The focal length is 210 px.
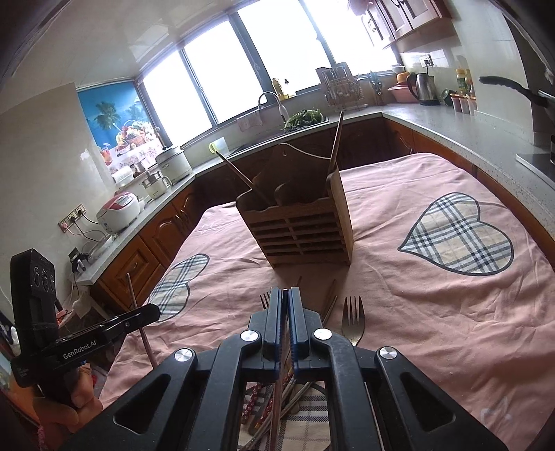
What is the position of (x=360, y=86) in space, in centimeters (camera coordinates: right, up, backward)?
(60.3, 116.6, -126.3)

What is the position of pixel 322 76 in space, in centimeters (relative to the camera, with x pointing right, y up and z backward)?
(31.1, 125.0, -129.0)

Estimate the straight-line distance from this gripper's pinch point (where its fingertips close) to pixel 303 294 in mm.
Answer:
181

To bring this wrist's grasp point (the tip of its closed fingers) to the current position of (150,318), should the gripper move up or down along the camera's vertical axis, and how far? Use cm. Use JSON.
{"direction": "down", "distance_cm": 4.2}

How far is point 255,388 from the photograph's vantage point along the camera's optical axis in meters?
0.20

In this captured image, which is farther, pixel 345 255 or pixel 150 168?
pixel 150 168

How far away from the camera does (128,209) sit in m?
1.11

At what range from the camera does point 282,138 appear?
4.174 feet

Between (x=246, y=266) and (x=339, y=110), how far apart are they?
1.57 meters

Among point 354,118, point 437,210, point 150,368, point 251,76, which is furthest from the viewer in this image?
point 251,76

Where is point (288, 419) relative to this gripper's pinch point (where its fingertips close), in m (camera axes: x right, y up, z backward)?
(0.006, -0.154, -0.034)

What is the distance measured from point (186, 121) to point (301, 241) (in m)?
2.40

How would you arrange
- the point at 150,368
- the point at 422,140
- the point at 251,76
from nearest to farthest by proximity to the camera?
the point at 150,368, the point at 422,140, the point at 251,76

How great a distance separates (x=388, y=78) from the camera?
121.5cm

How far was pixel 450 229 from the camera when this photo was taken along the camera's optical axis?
0.872 feet

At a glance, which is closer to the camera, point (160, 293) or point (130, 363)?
point (130, 363)

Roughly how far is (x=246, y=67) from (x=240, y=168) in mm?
1176

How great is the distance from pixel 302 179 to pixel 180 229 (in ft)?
4.14

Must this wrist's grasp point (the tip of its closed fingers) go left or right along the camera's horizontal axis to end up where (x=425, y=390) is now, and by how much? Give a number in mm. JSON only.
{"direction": "right", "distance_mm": 45}

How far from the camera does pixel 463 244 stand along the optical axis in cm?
23.1

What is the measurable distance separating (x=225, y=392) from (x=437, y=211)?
40.5 cm

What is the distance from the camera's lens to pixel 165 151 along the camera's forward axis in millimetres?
1519

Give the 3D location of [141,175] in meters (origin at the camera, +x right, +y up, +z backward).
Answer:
(-1.283, 0.573, -1.588)

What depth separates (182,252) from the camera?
0.57 m

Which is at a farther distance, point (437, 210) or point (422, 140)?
point (422, 140)

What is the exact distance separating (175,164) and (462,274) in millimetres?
1896

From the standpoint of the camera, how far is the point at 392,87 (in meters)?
1.17
